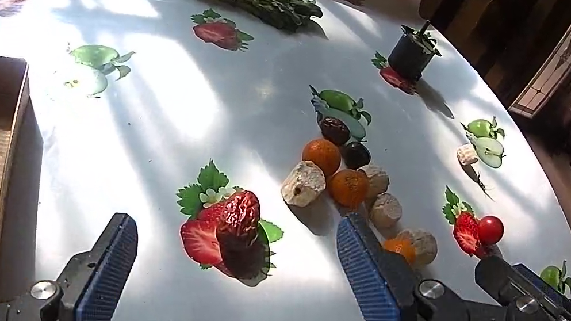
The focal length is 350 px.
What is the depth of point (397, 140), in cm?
37.1
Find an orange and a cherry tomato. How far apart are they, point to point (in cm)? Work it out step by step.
Orange: at (321, 151), depth ≈ 28.7 cm
Cherry tomato: at (490, 226), depth ≈ 28.7 cm
Gap across the image ≈ 21.1 cm
Depth gap = 28.7 - 28.7 = 0.0 cm
Straight-line distance = √(gap across the image² + depth gap²) = √(21.1² + 0.0²) = 21.1 cm
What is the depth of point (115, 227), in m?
0.105
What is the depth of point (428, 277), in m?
0.252
